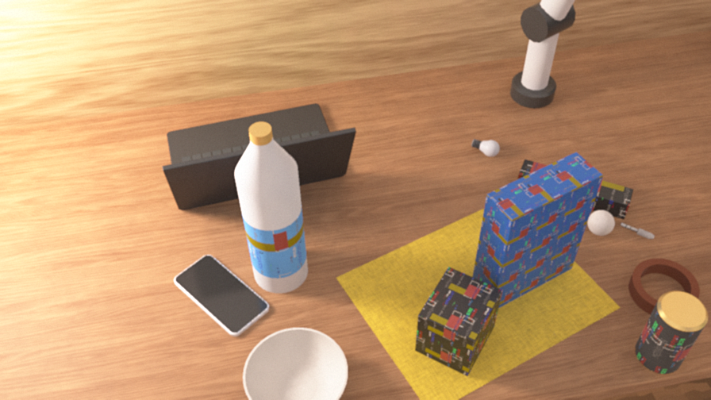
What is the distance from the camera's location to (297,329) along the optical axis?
41.91 inches

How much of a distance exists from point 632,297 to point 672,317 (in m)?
0.17

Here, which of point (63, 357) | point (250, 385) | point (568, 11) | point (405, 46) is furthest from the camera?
point (405, 46)

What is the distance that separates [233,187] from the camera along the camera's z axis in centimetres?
124.7

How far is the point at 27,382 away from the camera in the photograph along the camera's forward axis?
106.2 cm

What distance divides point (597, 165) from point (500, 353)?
459 millimetres

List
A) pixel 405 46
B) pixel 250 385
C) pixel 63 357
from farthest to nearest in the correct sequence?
pixel 405 46
pixel 63 357
pixel 250 385

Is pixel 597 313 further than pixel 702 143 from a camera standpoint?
No

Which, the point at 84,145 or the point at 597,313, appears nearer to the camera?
the point at 597,313

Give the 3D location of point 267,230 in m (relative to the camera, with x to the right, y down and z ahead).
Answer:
(-0.126, 0.044, 1.049)

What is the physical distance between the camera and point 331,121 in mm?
1441

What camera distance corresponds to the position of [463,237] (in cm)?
123.4

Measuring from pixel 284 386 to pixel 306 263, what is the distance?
21.0 centimetres

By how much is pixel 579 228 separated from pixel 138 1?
85.5 cm

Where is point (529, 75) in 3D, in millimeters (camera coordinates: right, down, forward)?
(341, -245, 1425)

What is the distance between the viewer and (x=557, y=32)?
1.34 meters

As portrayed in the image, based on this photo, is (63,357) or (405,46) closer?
(63,357)

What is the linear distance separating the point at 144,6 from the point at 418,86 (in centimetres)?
56.2

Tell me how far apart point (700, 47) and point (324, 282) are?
3.338ft

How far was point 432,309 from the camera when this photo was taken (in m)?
1.02

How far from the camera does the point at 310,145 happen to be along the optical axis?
116.1 cm

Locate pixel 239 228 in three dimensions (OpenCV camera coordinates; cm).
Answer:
(-20.1, 5.0, 125.6)

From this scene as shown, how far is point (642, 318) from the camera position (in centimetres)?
112.2
